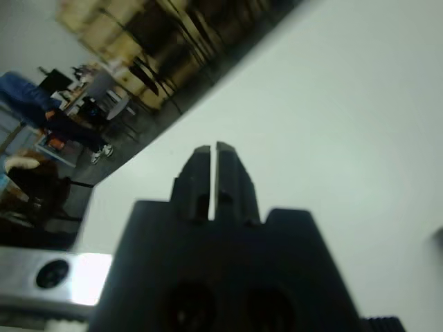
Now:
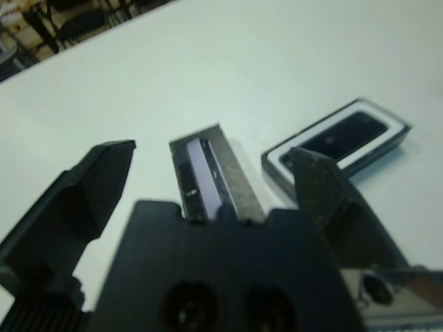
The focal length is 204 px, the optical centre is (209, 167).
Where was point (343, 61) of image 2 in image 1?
out of view
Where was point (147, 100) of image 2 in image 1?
[330, 150]
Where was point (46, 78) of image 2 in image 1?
[193, 132]
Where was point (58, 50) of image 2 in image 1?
[158, 92]
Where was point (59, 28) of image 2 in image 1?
[156, 72]
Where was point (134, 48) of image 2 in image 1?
[275, 89]
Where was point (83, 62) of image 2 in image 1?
[224, 112]
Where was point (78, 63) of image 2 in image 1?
[219, 114]
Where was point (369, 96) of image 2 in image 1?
out of view
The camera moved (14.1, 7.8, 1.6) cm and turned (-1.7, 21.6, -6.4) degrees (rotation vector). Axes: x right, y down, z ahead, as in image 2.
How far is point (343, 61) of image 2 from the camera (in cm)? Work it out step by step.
Match in image 1: out of view, so can't triangulate
Depth by eye: about 24.3 cm
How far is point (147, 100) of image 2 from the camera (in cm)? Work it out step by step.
Match in image 1: (330, 150)
Lens distortion: small
Corrected for the turn = (330, 150) rotated by (1.7, -21.6, 6.4) degrees = (243, 154)
Parallax in x = 243 - 147 = 96 px
Pixels from centre = 243 - 209 = 34 px
Depth = (focal length * move right - pixels from centre * move ahead) / parallax = (204 * 14.1 - 34 * 1.6) / 96 = (2876.4 - 54.4) / 96 = 2822 / 96 = 29.4 cm
